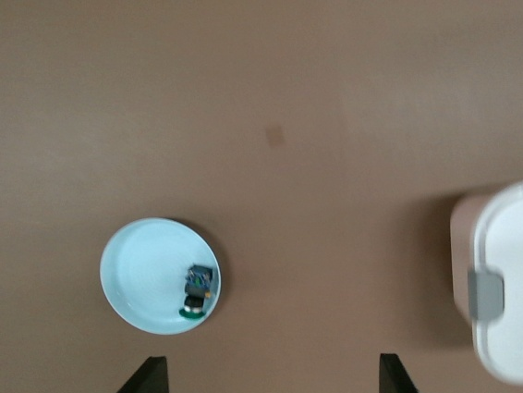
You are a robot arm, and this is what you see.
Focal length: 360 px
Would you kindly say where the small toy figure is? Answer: The small toy figure is on the light blue plate.
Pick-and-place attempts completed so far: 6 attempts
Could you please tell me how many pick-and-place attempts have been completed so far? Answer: 6 attempts
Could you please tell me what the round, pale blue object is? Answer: A plate or shallow dish
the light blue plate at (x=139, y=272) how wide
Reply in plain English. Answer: Maybe 186 mm.
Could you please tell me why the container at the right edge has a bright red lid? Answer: Its lid is actually white.
